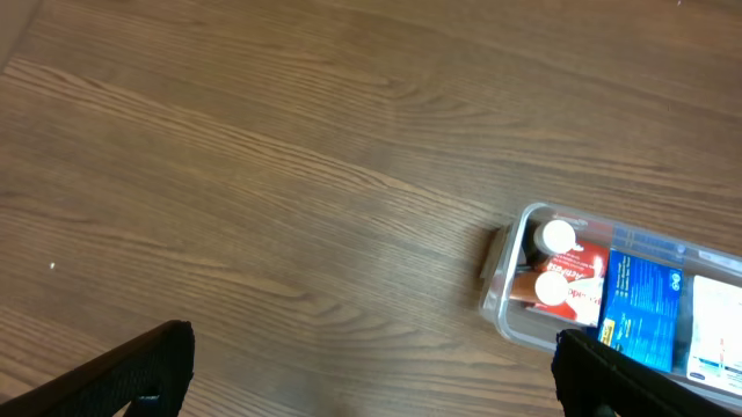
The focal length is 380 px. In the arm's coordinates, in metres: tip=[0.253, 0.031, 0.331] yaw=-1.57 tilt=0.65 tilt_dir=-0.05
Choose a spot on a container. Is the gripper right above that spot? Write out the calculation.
Container: pixel (653, 248)
Going straight down, the gripper lands at: (359, 295)
Offset right in the picture ≈ 0.295 m
Offset up in the picture ≈ 0.052 m
Picture right, in the arm's axes = (cos(yaw), sin(yaw)) = (cos(-1.57), sin(-1.57)) = (0.001, -1.000)
Picture up, in the arm's axes = (-sin(yaw), cos(yaw)) = (1.000, 0.001)
Move = offset right · picture right + offset up · picture up = 0.295 · (0.001, -1.000) + 0.052 · (1.000, 0.001) = (0.052, -0.295) m
New position = tip + move = (0.253, 0.031) + (0.052, -0.295) = (0.305, -0.264) m
Length of the move = √(0.052² + (-0.295)²) = 0.300 m
Lined up (within 0.02 m)? 0.300 ≥ 0.02, so no
